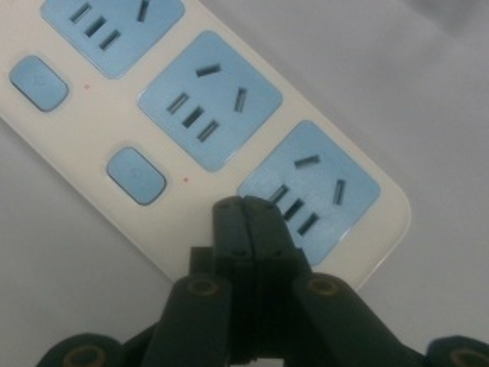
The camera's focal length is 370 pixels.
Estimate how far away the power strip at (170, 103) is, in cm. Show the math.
Actual span ≈ 6.9 cm
Opposite edges: (83, 196), (234, 36)
Apparent span = √((234 − 83)² + (196 − 36)²) = 220 px
Distance = focal length × actual span / apparent span = 370 × 6.9 / 220 = 11.6 cm
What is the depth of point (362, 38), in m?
0.152
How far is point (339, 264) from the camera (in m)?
0.113
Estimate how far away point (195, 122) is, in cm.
11.4
